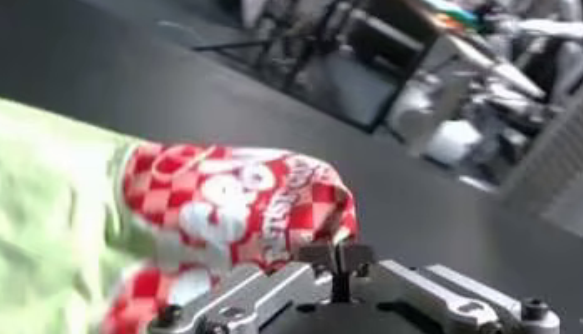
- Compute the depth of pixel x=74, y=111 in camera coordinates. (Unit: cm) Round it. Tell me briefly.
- Maybe 42 cm.
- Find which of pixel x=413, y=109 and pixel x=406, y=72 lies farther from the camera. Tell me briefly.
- Probably pixel x=413, y=109.
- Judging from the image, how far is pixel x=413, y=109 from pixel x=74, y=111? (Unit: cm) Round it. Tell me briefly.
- About 263 cm, straight-line.
